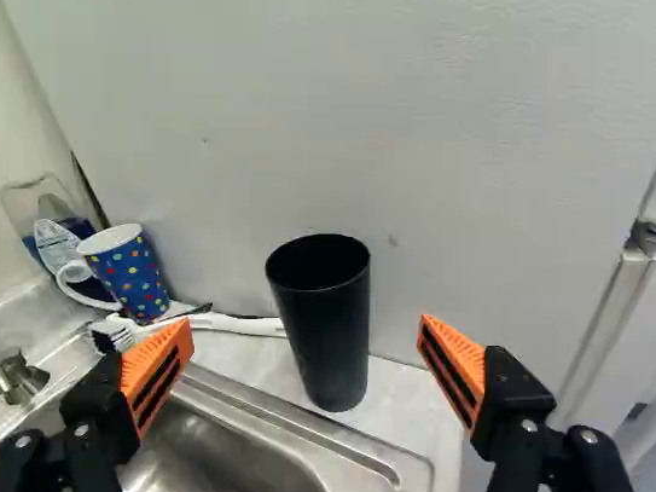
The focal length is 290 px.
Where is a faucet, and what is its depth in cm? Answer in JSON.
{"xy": [16, 380], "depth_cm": 36.2}
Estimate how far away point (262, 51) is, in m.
0.233
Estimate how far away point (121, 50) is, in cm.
29.7
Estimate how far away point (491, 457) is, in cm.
11.1
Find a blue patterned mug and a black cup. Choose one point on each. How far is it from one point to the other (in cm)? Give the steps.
Blue patterned mug: pixel (117, 253), depth ≈ 39.8 cm
Black cup: pixel (317, 271), depth ≈ 28.7 cm
Difference across the image ≈ 27.1 cm
Depth difference = 39.8 - 28.7 = 11.1 cm
Straight-line distance = √(difference across the image² + depth difference²) = √(27.1² + 11.1²) = 29.3 cm
